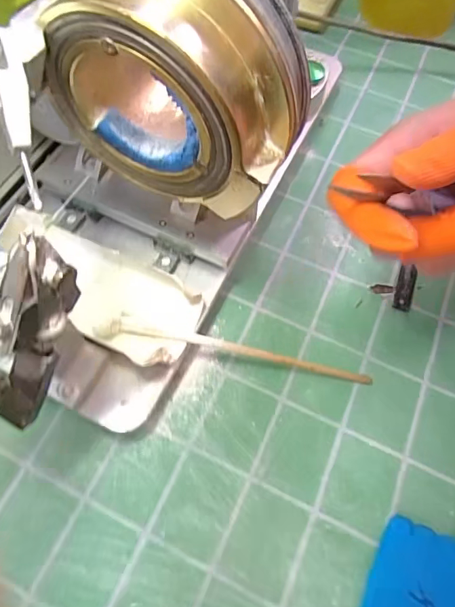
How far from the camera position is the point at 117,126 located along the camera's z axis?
205mm

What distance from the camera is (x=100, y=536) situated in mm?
259

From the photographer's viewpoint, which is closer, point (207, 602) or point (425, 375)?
point (207, 602)

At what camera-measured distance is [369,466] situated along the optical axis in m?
0.272

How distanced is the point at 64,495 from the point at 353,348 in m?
0.188

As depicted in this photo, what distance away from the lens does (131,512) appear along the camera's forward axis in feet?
0.863

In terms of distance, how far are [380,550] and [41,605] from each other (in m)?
0.170

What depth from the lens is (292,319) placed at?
1.010 ft

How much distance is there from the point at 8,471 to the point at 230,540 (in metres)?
0.127

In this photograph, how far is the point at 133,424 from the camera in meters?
0.262

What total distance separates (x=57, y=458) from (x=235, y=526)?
0.346 ft

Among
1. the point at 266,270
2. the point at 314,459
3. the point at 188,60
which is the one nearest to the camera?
the point at 188,60

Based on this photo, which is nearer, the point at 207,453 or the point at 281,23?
the point at 281,23

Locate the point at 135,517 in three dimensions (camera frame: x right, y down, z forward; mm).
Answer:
(-48, 112, 262)

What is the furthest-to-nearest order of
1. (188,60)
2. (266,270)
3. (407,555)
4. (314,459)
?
(266,270)
(314,459)
(407,555)
(188,60)

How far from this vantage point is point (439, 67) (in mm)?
403

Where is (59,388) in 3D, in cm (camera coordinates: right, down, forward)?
(-9.0, 4.5, 25.9)

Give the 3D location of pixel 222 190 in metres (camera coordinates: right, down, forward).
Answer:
(-0.002, -0.050, 0.199)

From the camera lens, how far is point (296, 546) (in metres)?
0.256

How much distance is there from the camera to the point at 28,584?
0.251 meters

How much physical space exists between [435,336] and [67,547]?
9.74 inches

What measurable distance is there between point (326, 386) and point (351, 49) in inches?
12.67
